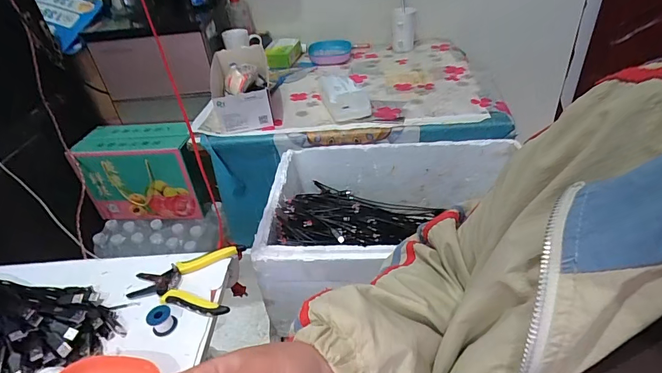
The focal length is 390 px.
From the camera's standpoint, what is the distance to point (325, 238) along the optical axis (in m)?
0.659

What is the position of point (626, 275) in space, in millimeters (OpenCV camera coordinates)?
(126, 38, 165)

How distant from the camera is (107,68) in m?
1.049

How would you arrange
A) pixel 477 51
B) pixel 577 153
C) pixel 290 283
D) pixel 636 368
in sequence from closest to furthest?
pixel 636 368 → pixel 577 153 → pixel 290 283 → pixel 477 51

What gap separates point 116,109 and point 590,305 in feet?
3.987

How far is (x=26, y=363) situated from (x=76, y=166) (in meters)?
0.741

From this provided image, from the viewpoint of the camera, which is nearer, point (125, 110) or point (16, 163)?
point (16, 163)

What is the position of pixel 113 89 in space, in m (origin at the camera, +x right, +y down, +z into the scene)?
(-0.601, -0.269, 1.071)

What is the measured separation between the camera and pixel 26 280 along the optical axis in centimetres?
58.8

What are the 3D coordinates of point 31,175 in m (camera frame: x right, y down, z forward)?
(-0.720, -0.026, 0.930)

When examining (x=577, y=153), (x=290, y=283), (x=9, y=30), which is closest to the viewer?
(x=577, y=153)

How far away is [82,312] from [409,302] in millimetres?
421

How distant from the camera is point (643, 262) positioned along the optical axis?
0.534 ft

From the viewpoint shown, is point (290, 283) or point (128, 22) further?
point (128, 22)

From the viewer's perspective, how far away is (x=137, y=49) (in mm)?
1028

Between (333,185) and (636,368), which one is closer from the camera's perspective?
(636,368)

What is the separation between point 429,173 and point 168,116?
2.452 feet

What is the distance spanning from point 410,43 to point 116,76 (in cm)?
88.9

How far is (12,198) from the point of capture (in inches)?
32.87

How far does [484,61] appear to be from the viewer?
111.1cm

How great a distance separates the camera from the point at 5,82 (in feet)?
2.874

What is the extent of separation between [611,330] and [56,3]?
1.426 m

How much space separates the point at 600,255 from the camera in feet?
0.571
